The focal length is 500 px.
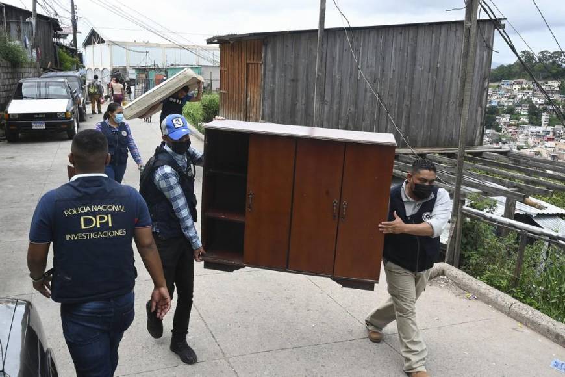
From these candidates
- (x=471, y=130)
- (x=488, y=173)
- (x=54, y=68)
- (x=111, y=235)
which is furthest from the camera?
(x=54, y=68)

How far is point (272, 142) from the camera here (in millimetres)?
3596

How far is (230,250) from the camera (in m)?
4.24

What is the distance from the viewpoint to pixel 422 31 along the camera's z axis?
1168cm

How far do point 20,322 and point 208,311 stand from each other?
2.17 m

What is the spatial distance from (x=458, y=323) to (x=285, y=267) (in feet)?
6.62

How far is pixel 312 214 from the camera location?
3.69m

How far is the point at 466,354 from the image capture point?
13.8ft

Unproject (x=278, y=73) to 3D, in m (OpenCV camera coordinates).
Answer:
(-0.11, -3.02, 13.11)

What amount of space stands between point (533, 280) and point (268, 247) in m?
3.31

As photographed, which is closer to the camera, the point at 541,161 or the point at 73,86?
the point at 541,161

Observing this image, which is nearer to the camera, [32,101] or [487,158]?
[487,158]

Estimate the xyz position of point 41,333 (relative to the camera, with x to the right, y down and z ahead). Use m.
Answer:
(-1.42, 0.86, 2.95)

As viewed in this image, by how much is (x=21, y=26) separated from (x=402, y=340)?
87.5 ft

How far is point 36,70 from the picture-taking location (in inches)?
882

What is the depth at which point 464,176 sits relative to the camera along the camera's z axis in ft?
29.8

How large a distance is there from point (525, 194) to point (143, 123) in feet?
45.9

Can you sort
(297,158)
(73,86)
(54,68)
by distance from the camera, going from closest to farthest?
(297,158), (73,86), (54,68)

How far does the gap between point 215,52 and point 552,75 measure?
55.6 meters

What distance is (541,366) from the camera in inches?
160

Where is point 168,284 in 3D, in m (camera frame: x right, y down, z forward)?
(-0.85, 0.72, 3.74)

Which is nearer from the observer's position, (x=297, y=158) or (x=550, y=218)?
(x=297, y=158)

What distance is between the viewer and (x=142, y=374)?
368 centimetres
